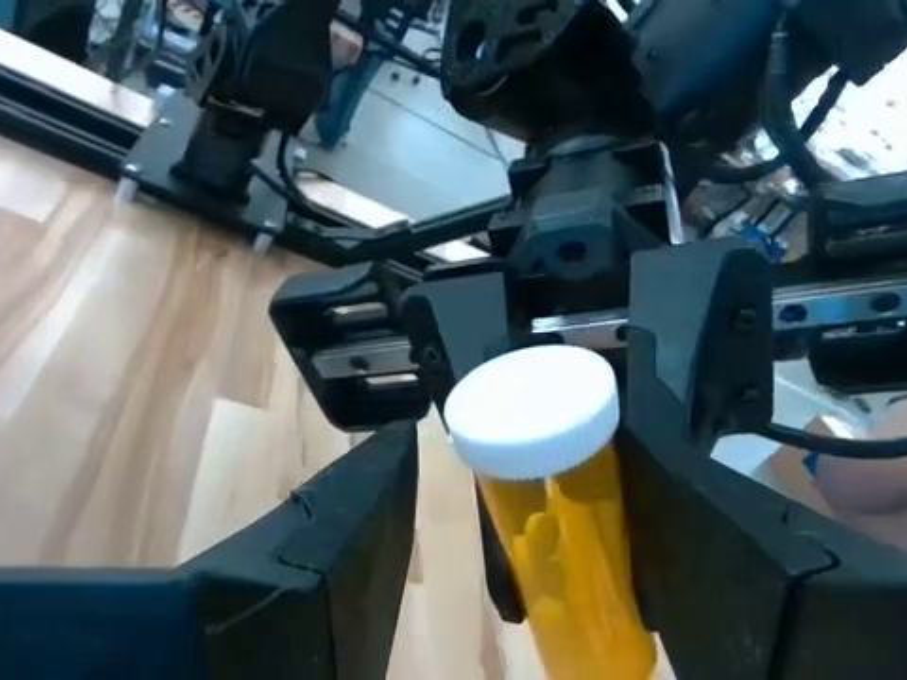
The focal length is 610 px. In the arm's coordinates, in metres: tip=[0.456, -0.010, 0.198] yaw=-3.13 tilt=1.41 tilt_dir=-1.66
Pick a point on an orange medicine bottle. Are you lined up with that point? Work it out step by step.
Orange medicine bottle: pixel (533, 403)
Spot straight below the gripper: (529, 452)
Offset right in the picture ≈ -0.009 m
Offset up in the picture ≈ -0.009 m, ignoring height (the point only appears above the landing spot because of the viewpoint)
Picture right, in the arm's axes = (cos(yaw), sin(yaw)) = (cos(-3.13), sin(-3.13)) = (-1.000, -0.012)
Picture up, in the arm's axes = (-sin(yaw), cos(yaw)) = (0.012, -1.000)
Move = offset right × picture right + offset up × picture up = -0.009 × (-1.000, -0.012) + (-0.009) × (0.012, -1.000) = (0.009, 0.009) m
Target = tip + move = (0.456, -0.010) + (0.009, 0.009) = (0.465, -0.001) m
Distance to move = √(0.009² + 0.009²) = 0.013 m
Lined up (within 0.02 m)? 0.013 < 0.02, so yes
